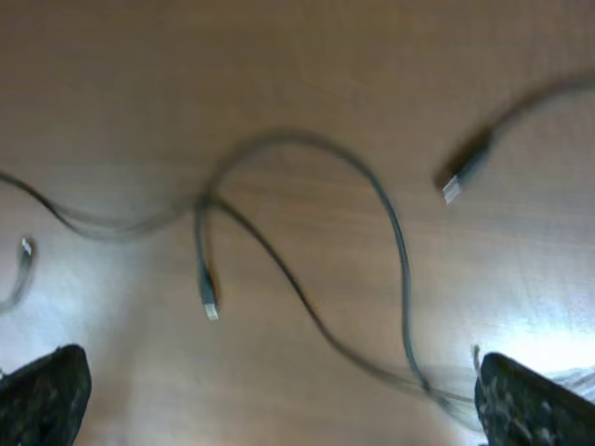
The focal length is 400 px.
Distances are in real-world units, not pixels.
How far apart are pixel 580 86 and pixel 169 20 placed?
10.79 inches

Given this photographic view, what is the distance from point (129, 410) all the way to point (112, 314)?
10.9 centimetres

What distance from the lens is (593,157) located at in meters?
0.259

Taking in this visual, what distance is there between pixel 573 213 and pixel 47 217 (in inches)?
16.23

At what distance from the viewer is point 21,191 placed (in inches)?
13.64

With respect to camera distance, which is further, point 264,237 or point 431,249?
point 264,237

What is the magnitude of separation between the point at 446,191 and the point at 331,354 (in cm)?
16.1

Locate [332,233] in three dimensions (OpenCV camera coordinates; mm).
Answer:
(26, 8, 305)

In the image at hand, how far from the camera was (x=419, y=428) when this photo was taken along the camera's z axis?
33.9cm

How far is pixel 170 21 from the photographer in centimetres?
28.3

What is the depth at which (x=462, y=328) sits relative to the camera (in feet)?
1.008

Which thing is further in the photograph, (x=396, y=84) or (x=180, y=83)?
(x=180, y=83)

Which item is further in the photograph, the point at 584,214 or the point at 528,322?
the point at 528,322

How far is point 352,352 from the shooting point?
0.330 m

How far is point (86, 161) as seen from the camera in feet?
1.070

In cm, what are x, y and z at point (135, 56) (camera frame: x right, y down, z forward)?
(-12.1, -12.4, 29.4)

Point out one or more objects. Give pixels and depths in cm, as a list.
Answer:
- metal-tipped plug (453, 185): 27.9 cm

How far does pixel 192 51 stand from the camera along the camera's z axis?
0.937 feet
